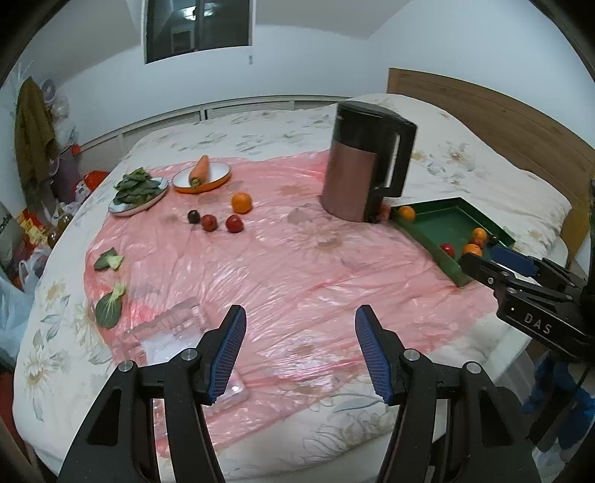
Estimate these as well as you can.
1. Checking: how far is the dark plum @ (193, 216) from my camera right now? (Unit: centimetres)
Roughly 42.0 centimetres.
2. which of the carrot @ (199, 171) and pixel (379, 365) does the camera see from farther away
The carrot @ (199, 171).
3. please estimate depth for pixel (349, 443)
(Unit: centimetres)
Roughly 15.8 centimetres.
